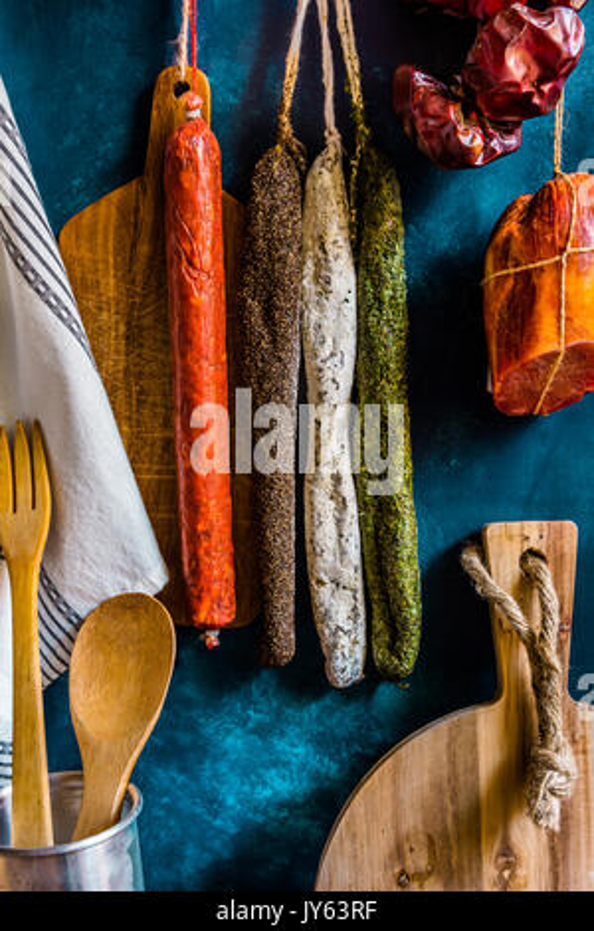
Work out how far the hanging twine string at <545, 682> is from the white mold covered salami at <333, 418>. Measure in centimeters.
20.9 centimetres
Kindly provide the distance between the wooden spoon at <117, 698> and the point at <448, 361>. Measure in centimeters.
29.9 centimetres
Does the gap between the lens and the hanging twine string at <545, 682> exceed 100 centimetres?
no
